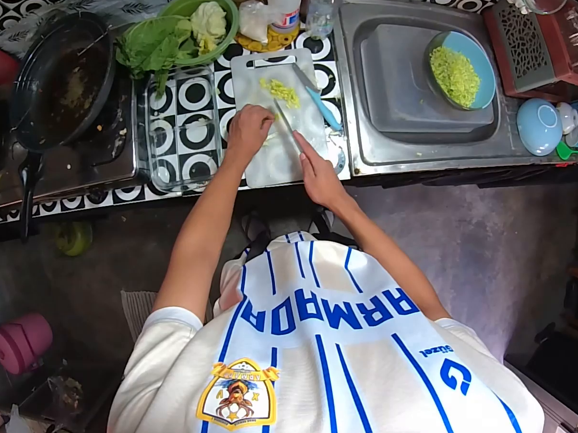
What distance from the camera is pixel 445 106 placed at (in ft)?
2.06

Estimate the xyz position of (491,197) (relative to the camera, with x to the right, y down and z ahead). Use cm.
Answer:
(127.3, -10.7, 154.4)

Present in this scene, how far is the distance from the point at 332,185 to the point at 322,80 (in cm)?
28.9

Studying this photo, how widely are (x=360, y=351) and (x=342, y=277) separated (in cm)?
18.0

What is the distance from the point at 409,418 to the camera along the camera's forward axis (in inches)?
7.01

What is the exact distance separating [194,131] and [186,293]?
1.445 ft

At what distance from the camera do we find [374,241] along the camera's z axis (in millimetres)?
498

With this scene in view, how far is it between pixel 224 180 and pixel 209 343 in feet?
1.01

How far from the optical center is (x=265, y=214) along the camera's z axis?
4.894ft

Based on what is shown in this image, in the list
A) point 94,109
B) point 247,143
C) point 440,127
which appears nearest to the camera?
point 94,109

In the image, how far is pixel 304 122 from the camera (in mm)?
668

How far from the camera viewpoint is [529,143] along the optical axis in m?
0.70

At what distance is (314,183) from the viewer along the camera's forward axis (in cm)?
56.3

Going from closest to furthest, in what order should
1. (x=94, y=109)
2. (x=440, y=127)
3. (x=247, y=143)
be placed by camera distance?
1. (x=94, y=109)
2. (x=247, y=143)
3. (x=440, y=127)

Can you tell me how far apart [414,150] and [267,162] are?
0.37 m

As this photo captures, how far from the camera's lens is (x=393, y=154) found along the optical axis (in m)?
0.69

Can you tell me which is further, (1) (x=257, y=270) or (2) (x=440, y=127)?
(2) (x=440, y=127)

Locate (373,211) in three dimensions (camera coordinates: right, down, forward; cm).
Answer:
(46.6, -2.5, 159.2)

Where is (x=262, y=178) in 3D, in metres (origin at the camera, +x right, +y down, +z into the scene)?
(-0.061, -0.087, 0.675)

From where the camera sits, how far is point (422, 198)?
1.53 m

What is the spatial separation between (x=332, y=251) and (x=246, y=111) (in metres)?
0.34

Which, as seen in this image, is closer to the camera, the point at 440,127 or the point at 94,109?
the point at 94,109
